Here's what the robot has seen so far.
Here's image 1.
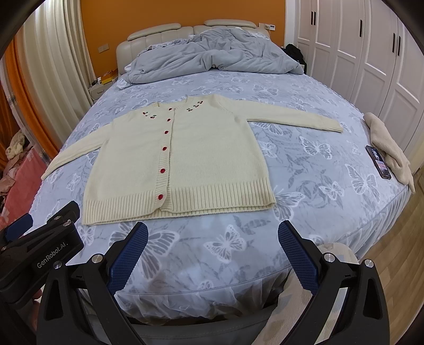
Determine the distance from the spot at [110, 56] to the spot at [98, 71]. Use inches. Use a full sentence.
The actual distance between the spot at [110, 56] and the spot at [98, 71] is close to 10.7 inches.

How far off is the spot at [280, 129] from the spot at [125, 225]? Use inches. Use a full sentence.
Taking depth into account, the spot at [125, 225] and the spot at [280, 129] are 20.4 inches apart.

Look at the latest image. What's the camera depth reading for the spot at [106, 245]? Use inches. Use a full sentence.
The photo places the spot at [106, 245] at a depth of 10.9 inches.

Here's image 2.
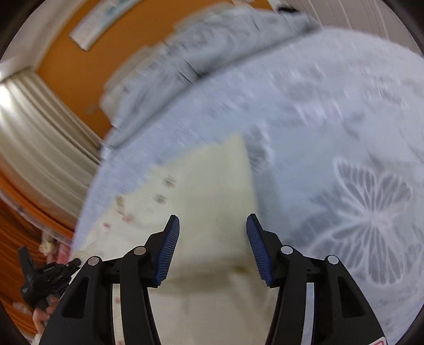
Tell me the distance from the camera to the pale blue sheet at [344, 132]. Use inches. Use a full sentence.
The pale blue sheet at [344, 132] lies at roughly 6.5 inches from the camera.

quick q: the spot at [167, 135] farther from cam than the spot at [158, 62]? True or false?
False.

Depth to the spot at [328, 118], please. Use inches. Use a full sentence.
The distance between the lens and the spot at [328, 118] is 7.7 inches.

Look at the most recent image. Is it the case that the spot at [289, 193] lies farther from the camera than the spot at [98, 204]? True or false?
False.

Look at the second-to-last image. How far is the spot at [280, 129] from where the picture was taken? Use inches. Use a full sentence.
Seen from the camera, the spot at [280, 129] lies at a depth of 19.3 inches.

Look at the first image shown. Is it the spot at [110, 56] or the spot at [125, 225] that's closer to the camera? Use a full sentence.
Of the spot at [110, 56] and the spot at [125, 225], nearest the camera position is the spot at [125, 225].

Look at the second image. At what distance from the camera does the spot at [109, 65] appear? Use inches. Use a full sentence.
The camera sees the spot at [109, 65] at a depth of 46.7 inches.

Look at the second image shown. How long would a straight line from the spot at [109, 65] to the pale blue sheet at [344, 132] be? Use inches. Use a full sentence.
The distance separating the spot at [109, 65] and the pale blue sheet at [344, 132] is roughly 79.0 inches.

